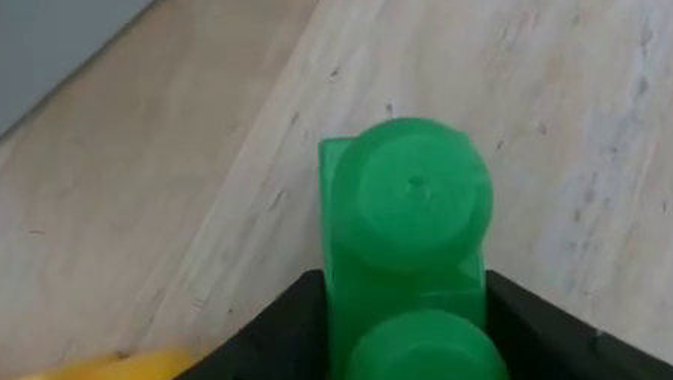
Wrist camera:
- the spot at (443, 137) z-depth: 8.2 centimetres
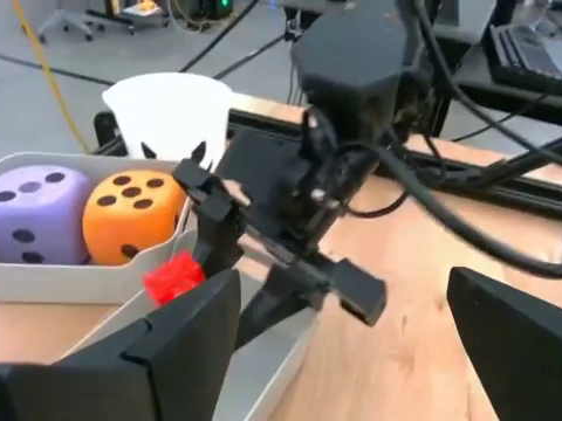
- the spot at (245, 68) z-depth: 323.1 centimetres
